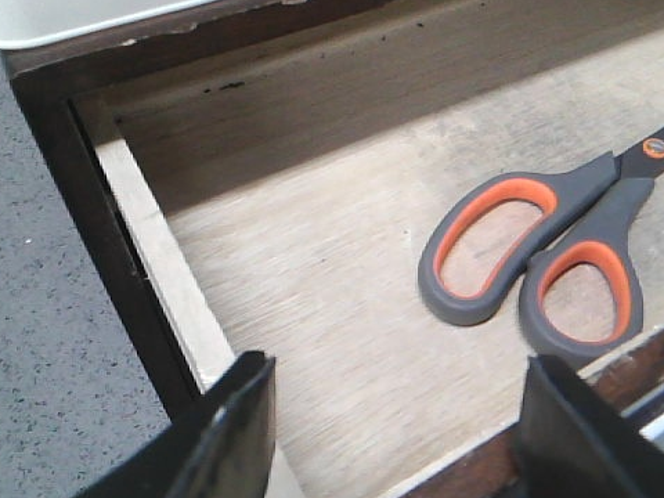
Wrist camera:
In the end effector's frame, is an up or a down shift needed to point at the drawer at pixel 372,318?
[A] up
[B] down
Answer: [B] down
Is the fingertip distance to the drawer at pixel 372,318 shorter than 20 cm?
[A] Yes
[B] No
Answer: [A] Yes
